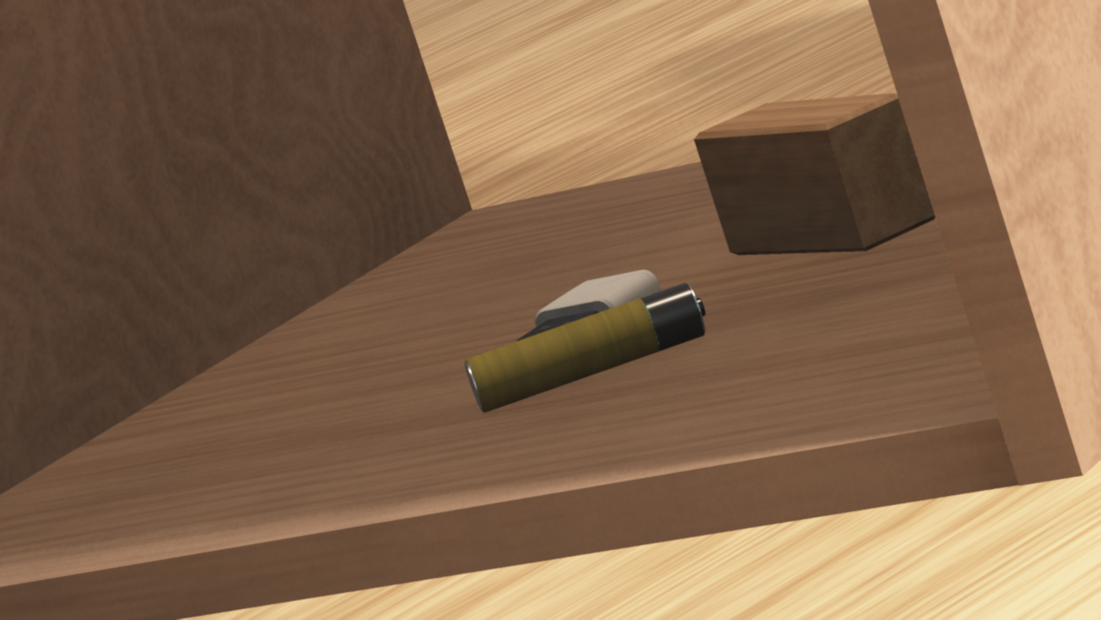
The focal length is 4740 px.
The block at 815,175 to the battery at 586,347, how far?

6.7 centimetres.

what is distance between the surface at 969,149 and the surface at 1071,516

5.9 centimetres.

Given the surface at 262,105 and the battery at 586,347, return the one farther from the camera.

The surface at 262,105.

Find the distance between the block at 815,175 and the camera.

91.0 centimetres.

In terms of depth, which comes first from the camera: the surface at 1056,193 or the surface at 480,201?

The surface at 1056,193.

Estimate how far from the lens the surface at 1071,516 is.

72.1 centimetres.

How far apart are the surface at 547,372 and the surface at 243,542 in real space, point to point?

7.2 centimetres.

